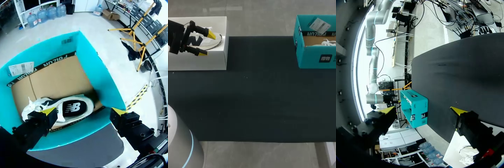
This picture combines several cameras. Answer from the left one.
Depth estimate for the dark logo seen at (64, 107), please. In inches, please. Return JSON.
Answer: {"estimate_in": 10}
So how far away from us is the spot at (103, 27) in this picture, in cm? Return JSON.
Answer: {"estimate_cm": 155}
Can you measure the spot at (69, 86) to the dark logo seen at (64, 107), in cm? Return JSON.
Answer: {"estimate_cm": 9}
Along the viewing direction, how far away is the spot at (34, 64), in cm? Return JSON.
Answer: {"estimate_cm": 24}
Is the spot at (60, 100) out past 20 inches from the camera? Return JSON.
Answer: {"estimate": false}
